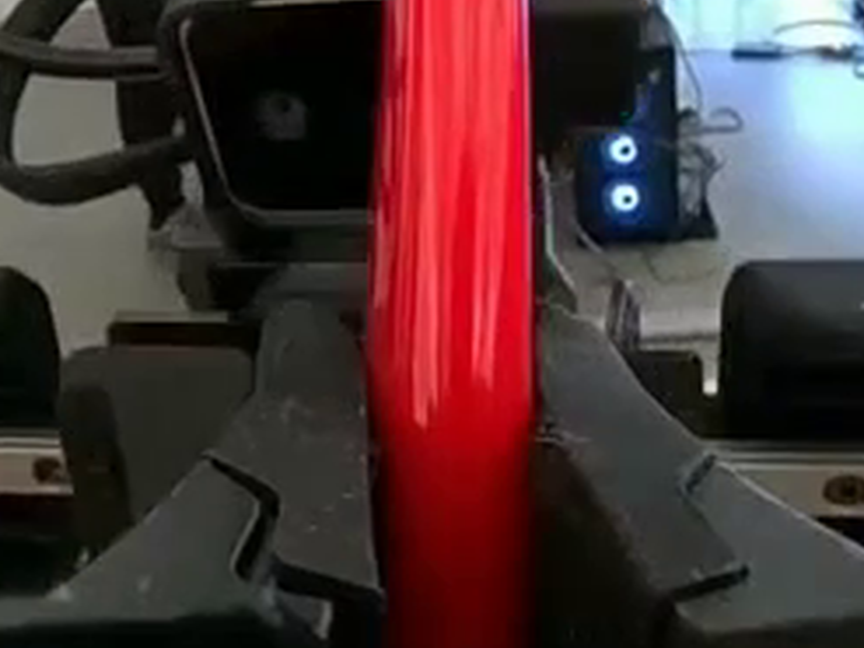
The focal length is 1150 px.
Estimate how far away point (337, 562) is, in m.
0.062
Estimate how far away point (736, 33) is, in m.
3.701
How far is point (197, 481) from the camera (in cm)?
7.1
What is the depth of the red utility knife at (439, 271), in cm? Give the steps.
Actual size ≈ 1.2 cm
Edges: (371, 273), (532, 270)
Apparent size = √((532 - 371)² + (273 - 270)²) = 161 px
Depth = focal length × actual size / apparent size = 1150 × 1.2 / 161 = 8.6 cm
